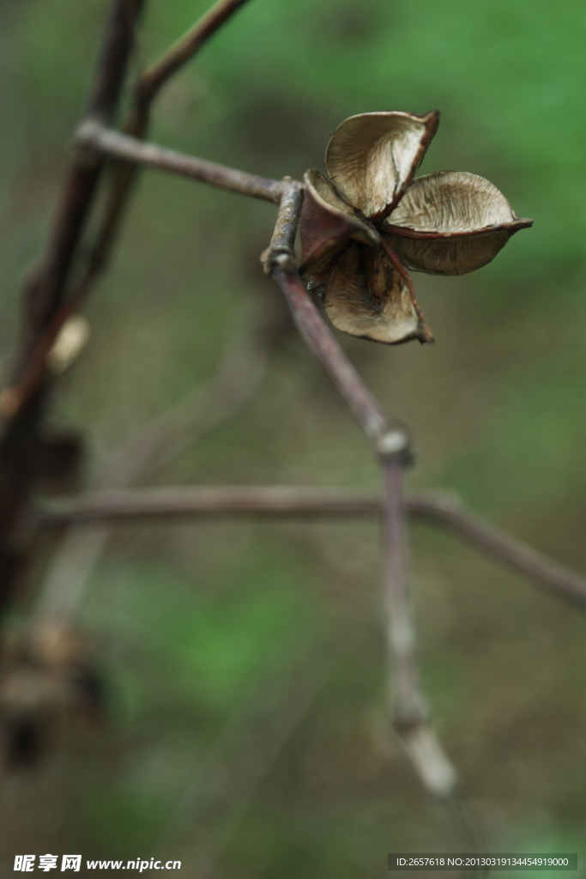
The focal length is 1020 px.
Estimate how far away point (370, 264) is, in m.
0.19
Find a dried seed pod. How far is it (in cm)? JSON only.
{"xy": [392, 224], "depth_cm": 19.7}
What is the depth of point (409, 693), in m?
0.14
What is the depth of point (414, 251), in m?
0.20
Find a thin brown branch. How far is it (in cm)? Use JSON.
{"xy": [404, 648], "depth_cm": 14.0}
